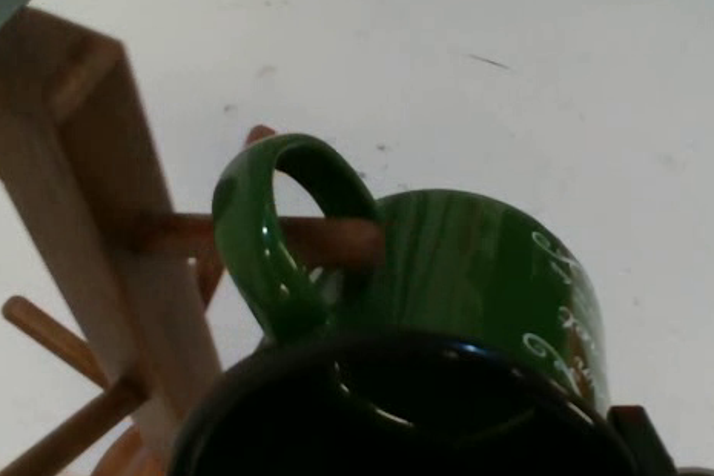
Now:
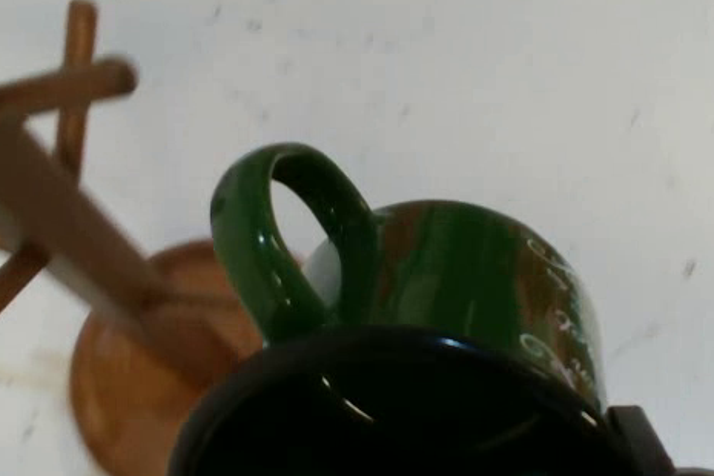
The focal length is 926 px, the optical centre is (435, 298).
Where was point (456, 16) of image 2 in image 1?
[561, 213]
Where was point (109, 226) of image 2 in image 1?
[215, 371]
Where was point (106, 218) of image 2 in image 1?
[215, 363]
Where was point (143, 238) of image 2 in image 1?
hidden
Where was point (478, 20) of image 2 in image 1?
[582, 223]
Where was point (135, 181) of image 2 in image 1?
hidden
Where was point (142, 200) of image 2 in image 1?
hidden
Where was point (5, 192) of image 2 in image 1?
[140, 322]
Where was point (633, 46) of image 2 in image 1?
out of view
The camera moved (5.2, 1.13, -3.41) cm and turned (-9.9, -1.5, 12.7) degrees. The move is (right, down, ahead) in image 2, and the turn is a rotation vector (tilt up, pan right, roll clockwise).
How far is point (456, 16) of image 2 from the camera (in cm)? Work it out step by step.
Same point in image 1: (561, 213)
Lens distortion: small
Without the rotation = (561, 213) rotated by (9.9, 1.5, -12.7) degrees = (550, 18)
Disparity in x = 550 - 456 = 94 px
Pixels from centre = 550 - 435 = 115 px
Depth = (focal length * move right - pixels from centre * move ahead) / disparity = (926 * 5.2 - 115 * (-3.41)) / 94 = (4815.2 - (-392.15)) / 94 = 5207.35 / 94 = 55.4 cm
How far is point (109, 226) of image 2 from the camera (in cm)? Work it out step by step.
Same point in image 1: (215, 371)
Lens distortion: small
Without the rotation = (215, 371) rotated by (9.9, 1.5, -12.7) degrees = (245, 256)
Disparity in x = 245 - 109 = 136 px
Pixels from centre = 245 - 435 = -190 px
Depth = (focal length * move right - pixels from centre * move ahead) / disparity = (926 * 5.2 - (-190) * (-3.41)) / 136 = (4815.2 - 647.9) / 136 = 4167.3 / 136 = 30.6 cm
